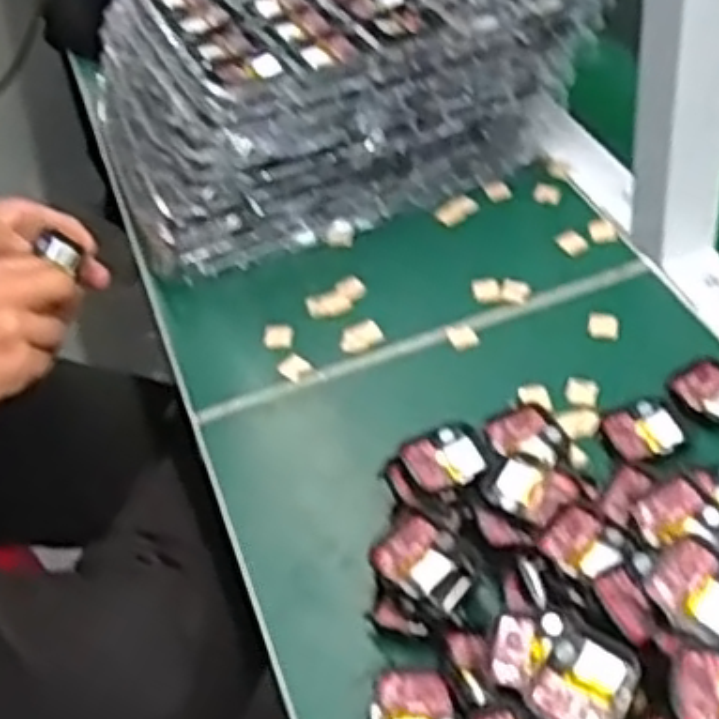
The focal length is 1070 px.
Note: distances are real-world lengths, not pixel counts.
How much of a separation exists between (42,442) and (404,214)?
1.314 feet

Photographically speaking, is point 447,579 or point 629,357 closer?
point 447,579

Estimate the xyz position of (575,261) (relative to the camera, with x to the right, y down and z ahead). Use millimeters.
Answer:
(142, -64, 691)

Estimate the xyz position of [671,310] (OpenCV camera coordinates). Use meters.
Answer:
(0.189, -0.029, 0.638)

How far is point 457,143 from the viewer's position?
72.5 centimetres

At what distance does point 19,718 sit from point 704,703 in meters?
0.379

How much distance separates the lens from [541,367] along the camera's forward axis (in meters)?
0.635

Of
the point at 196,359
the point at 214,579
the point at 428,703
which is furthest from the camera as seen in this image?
the point at 196,359

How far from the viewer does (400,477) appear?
0.546 m

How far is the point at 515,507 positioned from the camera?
0.519 metres

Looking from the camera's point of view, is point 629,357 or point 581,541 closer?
point 581,541

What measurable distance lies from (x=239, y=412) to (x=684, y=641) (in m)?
0.295

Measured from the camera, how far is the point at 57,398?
940 millimetres

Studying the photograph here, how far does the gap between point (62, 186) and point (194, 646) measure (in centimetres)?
172.5

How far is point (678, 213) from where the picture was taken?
63.4cm

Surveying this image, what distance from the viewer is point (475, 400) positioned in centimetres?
63.0

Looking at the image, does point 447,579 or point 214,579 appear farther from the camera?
point 214,579

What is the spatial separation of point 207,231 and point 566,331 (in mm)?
238

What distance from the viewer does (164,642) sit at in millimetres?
580

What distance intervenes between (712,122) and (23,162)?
5.653 ft

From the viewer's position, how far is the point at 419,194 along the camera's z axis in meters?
0.734

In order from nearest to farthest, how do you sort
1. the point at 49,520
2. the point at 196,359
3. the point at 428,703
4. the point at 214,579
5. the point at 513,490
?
1. the point at 428,703
2. the point at 513,490
3. the point at 214,579
4. the point at 196,359
5. the point at 49,520

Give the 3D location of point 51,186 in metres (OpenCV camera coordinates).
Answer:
(-0.618, -0.349, 2.164)
